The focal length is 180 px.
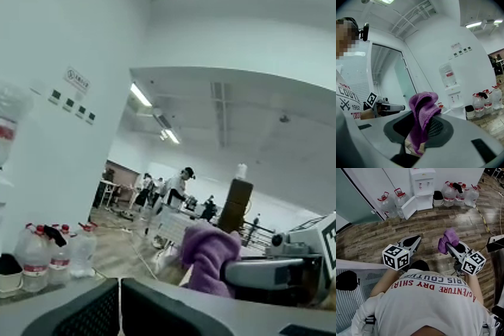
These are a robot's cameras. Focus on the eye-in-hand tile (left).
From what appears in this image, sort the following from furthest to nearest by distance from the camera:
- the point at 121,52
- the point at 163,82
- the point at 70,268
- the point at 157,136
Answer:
the point at 157,136 > the point at 163,82 > the point at 121,52 > the point at 70,268

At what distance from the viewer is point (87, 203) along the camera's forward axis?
1.56 metres

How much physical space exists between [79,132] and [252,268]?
4.646 feet

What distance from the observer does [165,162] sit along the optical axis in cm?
526.3

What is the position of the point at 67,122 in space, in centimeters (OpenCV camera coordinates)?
(-71.7, -35.4, 116.1)

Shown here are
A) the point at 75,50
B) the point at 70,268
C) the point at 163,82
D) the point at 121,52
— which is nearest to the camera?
the point at 75,50

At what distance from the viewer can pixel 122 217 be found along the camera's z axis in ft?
13.70

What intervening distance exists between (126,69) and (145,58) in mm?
217

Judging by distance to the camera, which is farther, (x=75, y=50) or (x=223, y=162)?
(x=223, y=162)

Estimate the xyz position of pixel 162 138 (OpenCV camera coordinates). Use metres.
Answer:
(-0.156, -0.855, 5.222)

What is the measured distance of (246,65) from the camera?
136.2 centimetres

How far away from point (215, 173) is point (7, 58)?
4980mm

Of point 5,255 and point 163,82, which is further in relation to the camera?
point 163,82

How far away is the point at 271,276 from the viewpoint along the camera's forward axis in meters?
0.17

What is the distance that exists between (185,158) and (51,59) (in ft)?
15.29

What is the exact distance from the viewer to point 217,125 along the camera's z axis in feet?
15.35

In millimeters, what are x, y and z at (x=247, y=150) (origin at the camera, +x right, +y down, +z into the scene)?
(2203, -509, 5055)

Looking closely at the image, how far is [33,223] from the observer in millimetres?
1032

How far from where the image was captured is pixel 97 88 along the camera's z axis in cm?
136.2

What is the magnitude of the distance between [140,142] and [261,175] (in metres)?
3.38

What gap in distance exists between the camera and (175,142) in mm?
5229

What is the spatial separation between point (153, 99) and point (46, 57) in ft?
11.05
